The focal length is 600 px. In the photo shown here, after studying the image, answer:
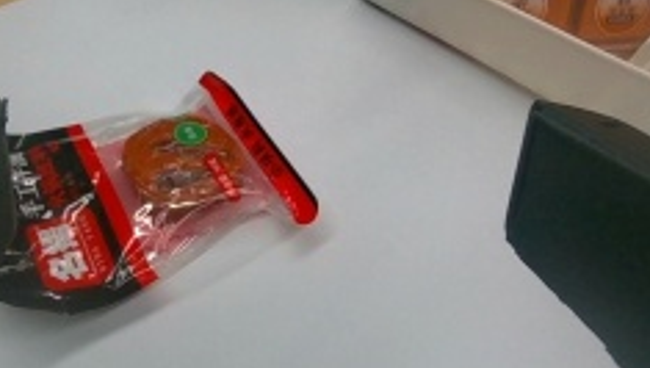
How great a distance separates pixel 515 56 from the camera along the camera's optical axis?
38.2 cm

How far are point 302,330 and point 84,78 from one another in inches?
8.02

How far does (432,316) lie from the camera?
0.932 ft

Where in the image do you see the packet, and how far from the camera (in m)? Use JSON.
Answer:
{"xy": [150, 186], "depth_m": 0.279}

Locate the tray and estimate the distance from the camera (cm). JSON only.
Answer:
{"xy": [601, 59], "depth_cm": 34.6}

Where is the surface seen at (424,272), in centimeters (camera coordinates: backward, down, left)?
(-30.0, 4.2, -4.5)

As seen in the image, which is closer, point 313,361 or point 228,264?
point 313,361

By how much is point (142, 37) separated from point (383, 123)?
0.545 ft

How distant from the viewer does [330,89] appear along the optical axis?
37.5cm

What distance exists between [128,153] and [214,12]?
0.161 meters

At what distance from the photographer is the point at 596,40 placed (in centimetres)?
41.3

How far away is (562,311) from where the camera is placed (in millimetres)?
299

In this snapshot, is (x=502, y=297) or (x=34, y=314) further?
(x=502, y=297)

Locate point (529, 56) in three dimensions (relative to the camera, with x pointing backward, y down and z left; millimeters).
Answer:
(-376, -76, -119)

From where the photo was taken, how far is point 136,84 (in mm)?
352

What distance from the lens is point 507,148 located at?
1.201 ft

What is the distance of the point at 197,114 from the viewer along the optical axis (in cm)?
32.2

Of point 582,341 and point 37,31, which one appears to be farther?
point 37,31

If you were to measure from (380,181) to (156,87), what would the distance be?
0.474ft
